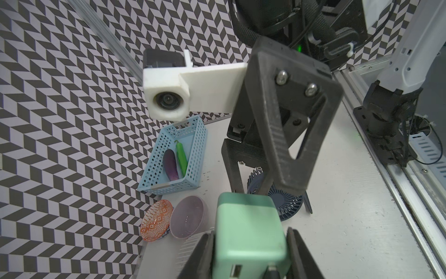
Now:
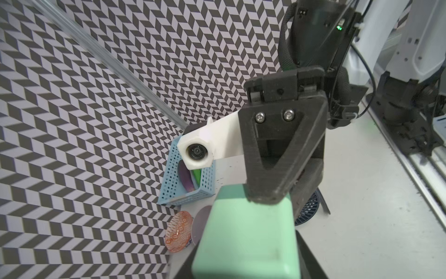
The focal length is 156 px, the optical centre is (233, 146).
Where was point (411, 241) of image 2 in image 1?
[384, 244]
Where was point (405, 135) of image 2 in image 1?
[385, 147]
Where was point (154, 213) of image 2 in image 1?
[132, 199]
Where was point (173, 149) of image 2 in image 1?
[161, 137]
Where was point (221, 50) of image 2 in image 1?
[224, 45]
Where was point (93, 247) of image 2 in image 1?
[57, 224]
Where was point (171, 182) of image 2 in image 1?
[155, 171]
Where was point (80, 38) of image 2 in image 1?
[78, 2]
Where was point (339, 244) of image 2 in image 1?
[317, 243]
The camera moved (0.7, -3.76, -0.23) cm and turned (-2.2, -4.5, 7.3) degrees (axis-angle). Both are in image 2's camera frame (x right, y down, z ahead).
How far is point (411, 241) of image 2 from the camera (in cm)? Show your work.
Match in image 1: (384, 244)
Lens distortion: small, but non-square pixels can throw off triangulation
Depth by eye ≈ 29.1 cm
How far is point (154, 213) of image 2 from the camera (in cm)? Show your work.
Match in image 1: (132, 199)
Lens distortion: small, but non-square pixels can throw off triangulation
Depth by eye ≈ 55.8 cm
